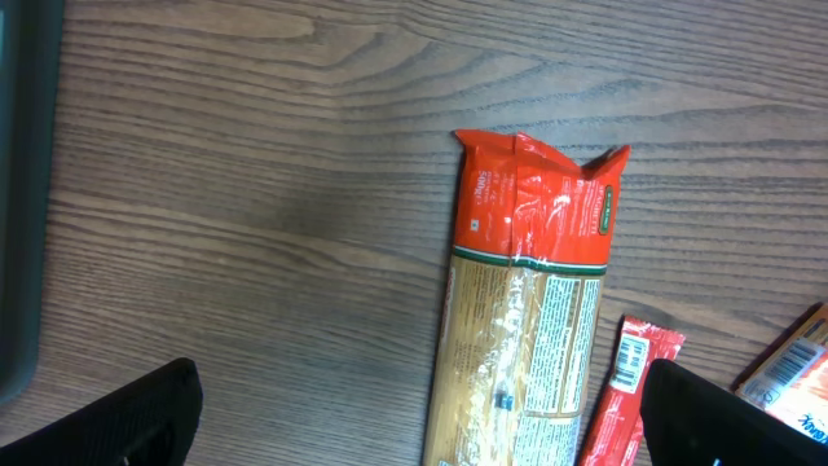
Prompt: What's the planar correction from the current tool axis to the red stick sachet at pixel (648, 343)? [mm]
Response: Move 136 mm to the right and 92 mm down.

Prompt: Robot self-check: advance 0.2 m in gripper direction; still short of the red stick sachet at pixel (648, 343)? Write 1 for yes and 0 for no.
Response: 0

